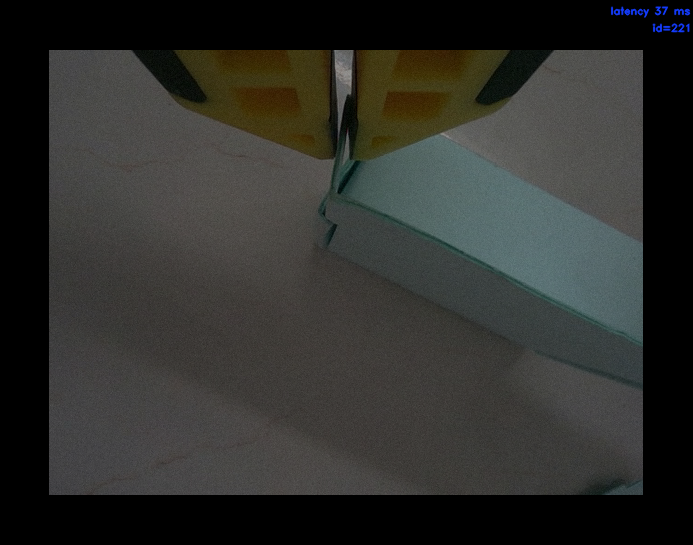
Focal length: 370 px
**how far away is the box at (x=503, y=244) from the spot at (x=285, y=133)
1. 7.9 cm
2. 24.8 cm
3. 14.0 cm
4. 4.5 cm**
1. 7.9 cm

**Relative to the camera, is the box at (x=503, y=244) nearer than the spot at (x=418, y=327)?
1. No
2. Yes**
2. Yes

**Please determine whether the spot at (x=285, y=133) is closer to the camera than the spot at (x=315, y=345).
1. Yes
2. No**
1. Yes

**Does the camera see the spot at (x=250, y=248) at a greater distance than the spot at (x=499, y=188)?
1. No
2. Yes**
2. Yes

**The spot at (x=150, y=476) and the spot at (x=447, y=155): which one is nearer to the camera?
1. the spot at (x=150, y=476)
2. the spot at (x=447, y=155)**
2. the spot at (x=447, y=155)

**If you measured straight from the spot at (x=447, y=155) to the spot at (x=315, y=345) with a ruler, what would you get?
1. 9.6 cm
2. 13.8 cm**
2. 13.8 cm

